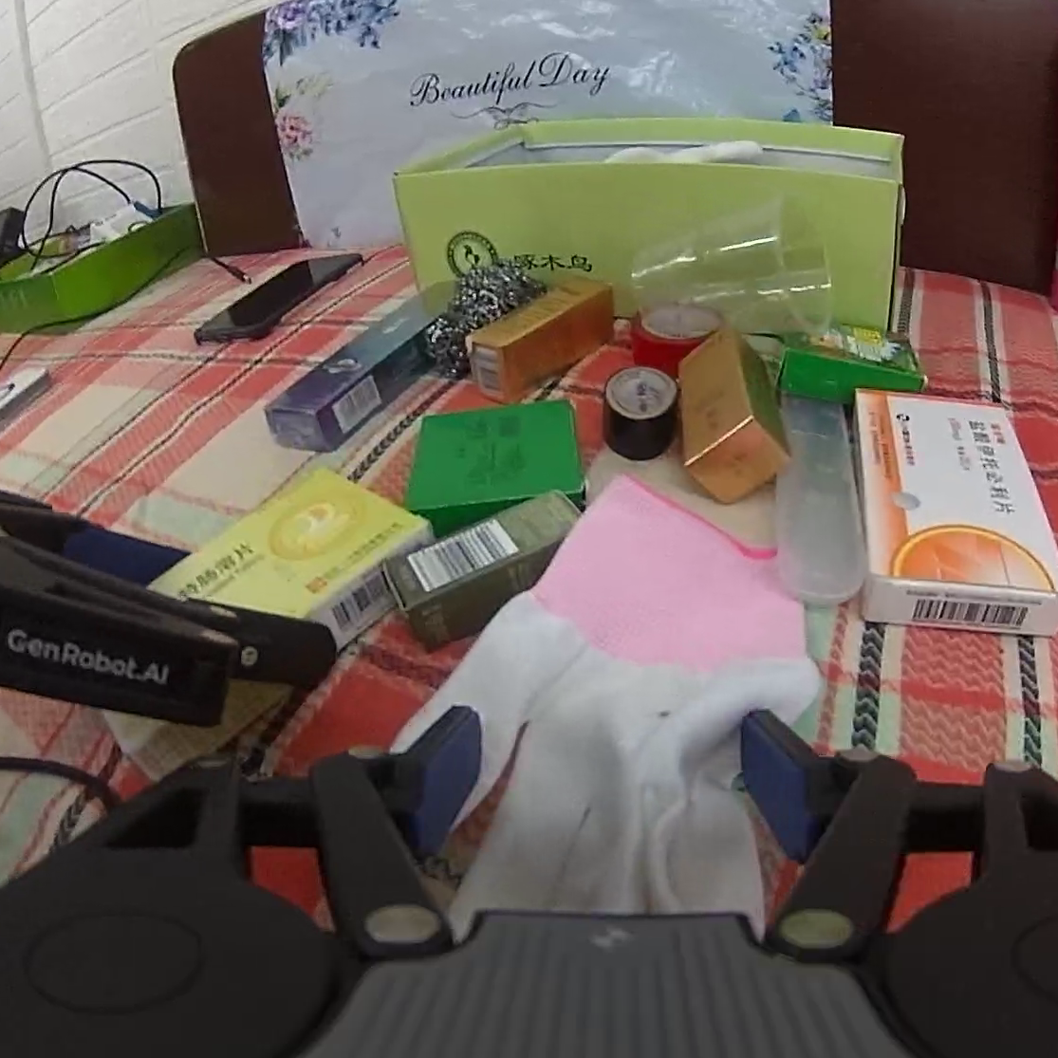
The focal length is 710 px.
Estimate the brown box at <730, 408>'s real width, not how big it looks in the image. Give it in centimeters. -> Close to 3.6 cm.
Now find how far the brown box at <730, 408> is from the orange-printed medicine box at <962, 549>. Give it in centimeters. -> It comes to 9.4 cm.
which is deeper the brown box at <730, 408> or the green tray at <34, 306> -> The green tray.
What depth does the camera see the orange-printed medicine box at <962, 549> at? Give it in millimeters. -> Maybe 196 mm.
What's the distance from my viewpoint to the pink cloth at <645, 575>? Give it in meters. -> The depth is 0.207 m.
